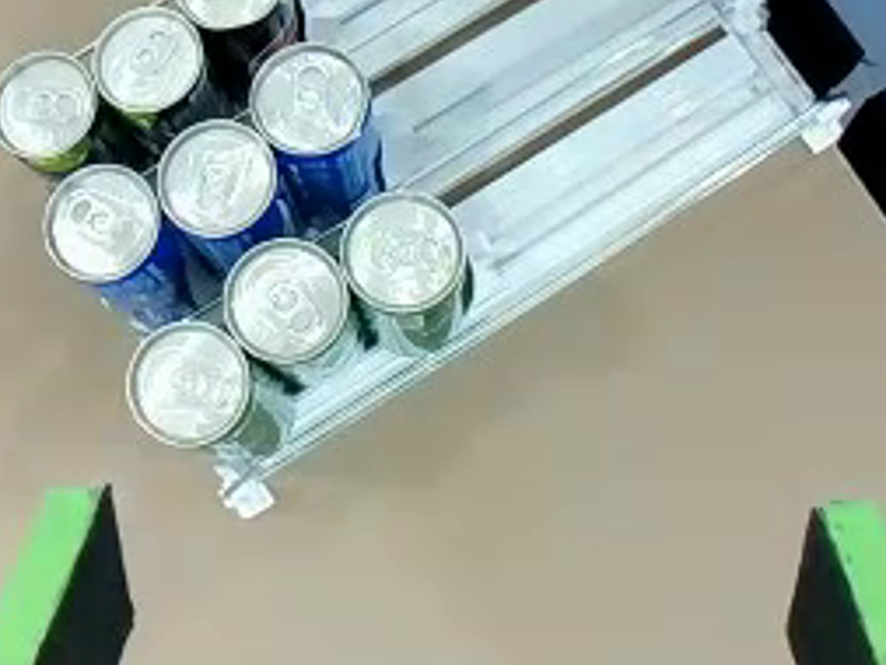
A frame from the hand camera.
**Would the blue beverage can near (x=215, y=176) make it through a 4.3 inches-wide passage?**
yes

